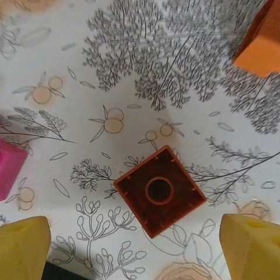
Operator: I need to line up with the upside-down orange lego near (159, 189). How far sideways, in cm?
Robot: 1.2 centimeters to the right
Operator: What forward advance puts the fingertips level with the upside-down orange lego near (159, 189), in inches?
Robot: 0.9 inches
